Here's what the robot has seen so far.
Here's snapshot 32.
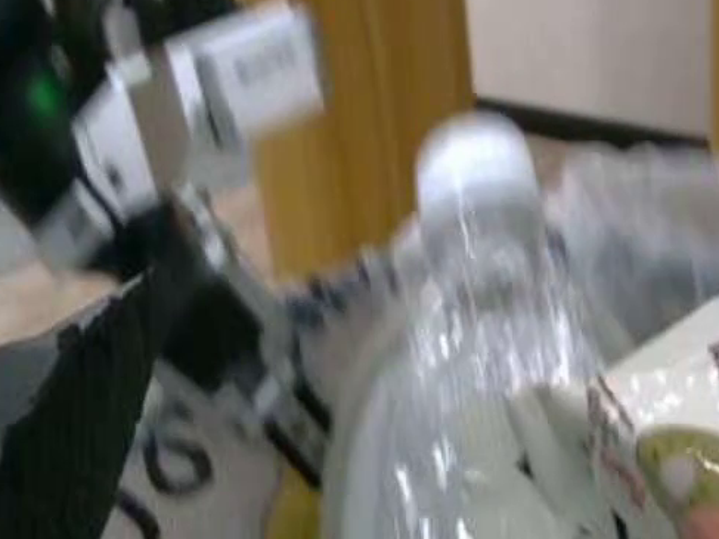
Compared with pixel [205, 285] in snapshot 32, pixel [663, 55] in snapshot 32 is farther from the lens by 0.929 m.
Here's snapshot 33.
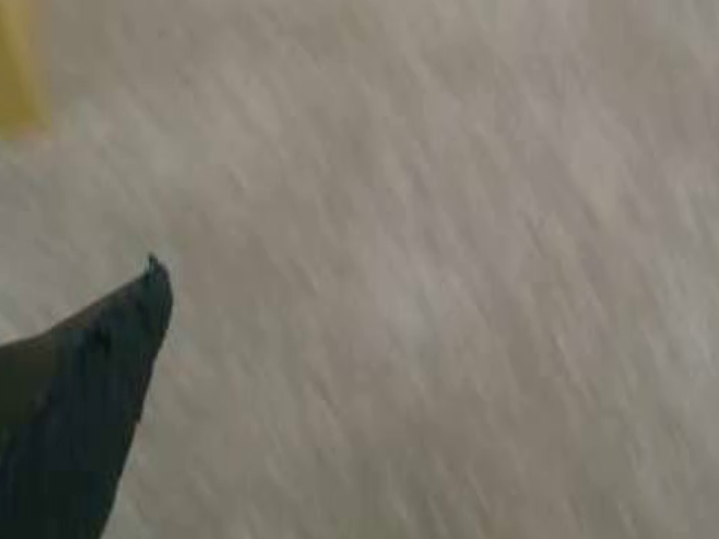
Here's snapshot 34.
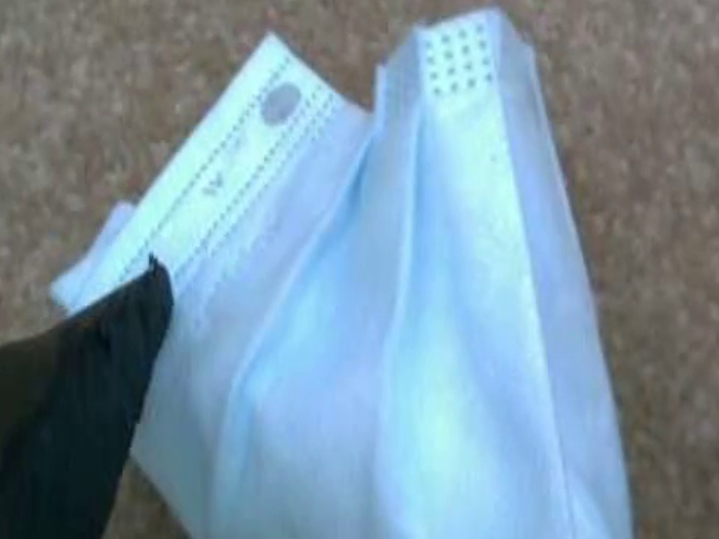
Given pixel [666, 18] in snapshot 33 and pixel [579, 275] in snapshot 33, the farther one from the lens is pixel [666, 18] in snapshot 33.
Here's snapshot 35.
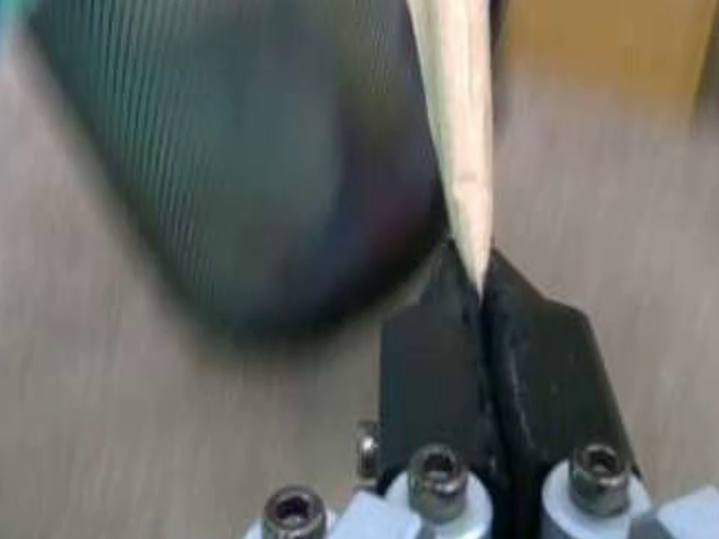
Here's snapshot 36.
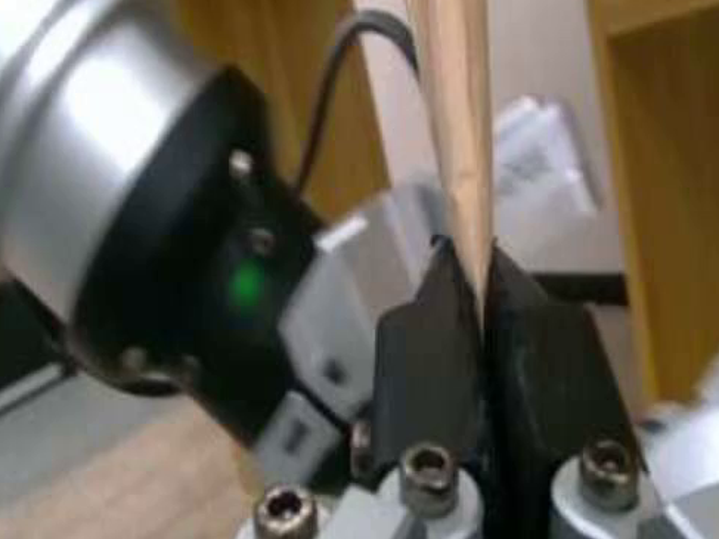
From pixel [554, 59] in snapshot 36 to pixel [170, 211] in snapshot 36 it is 1.174 m.
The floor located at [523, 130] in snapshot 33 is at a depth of 0.334 m.
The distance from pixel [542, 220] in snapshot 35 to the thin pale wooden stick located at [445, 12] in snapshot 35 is 0.251 m.
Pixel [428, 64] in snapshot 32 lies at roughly 1.060 m from the camera.
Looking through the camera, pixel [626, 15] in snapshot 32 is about 1.176 m away.
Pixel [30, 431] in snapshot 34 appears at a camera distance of 0.083 m.
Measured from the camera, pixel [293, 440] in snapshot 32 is 0.235 m away.
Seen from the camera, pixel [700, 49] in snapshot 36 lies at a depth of 0.627 m.
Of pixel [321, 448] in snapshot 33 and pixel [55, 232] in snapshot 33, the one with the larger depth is pixel [55, 232] in snapshot 33.
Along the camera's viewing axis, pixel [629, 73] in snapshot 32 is 1.200 m out.
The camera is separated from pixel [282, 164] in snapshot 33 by 0.322 m.
